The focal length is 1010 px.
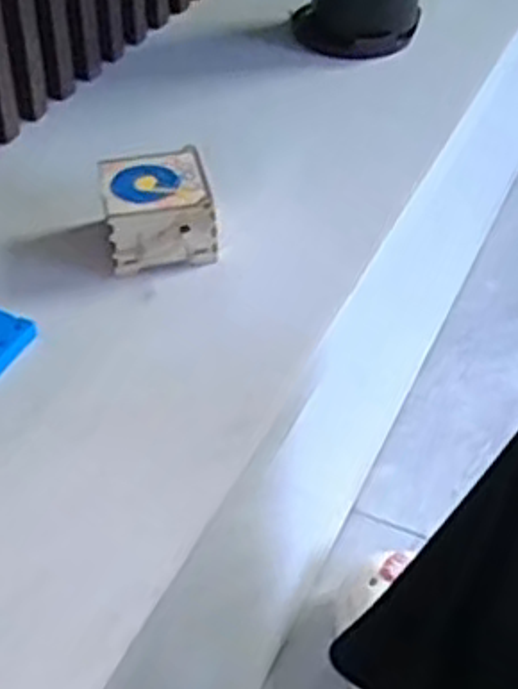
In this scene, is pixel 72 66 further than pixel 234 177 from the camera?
No

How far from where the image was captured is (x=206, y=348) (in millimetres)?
645

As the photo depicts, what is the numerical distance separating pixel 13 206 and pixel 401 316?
458 mm

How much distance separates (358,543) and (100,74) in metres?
0.48

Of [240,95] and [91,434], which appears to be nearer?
[91,434]

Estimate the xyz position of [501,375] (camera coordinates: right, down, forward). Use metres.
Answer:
(0.256, 0.033, 1.062)

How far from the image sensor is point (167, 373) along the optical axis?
628mm

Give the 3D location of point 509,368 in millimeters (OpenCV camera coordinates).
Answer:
(267, 26, 1067)

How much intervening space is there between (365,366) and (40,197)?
387 mm

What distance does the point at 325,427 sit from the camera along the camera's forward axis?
3.140 feet

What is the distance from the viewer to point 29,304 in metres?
0.67

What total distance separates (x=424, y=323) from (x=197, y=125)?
319mm

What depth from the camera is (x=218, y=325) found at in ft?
2.18

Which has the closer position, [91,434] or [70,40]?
[91,434]

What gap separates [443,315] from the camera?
107.8cm

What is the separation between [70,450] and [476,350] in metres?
0.59

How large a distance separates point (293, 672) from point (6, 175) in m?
0.44

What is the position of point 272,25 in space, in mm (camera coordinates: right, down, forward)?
(13, -318, 983)

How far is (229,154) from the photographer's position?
1.07 m

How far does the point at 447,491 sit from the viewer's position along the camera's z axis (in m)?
0.96

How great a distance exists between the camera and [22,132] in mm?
835

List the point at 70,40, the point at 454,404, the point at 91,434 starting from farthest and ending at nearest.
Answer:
the point at 454,404, the point at 70,40, the point at 91,434

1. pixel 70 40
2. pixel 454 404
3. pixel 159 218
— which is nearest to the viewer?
pixel 159 218
